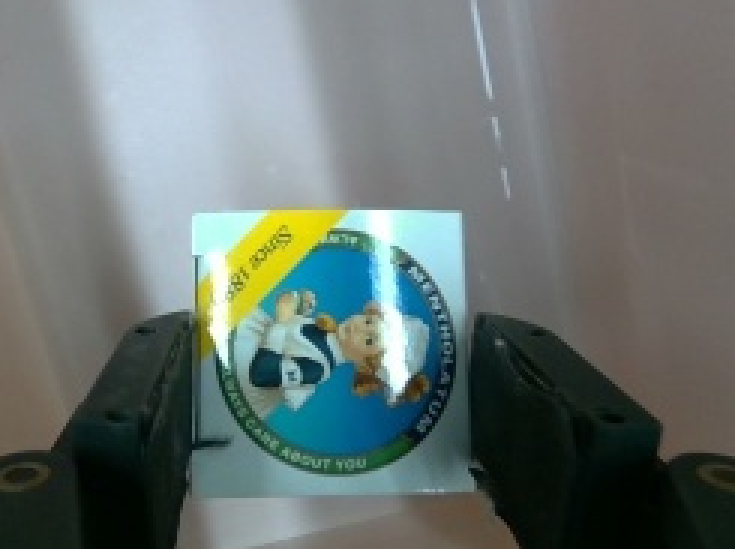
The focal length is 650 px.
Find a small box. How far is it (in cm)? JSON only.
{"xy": [331, 286], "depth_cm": 9.9}
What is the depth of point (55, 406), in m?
0.18
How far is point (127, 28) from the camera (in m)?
0.16
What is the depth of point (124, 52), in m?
0.16
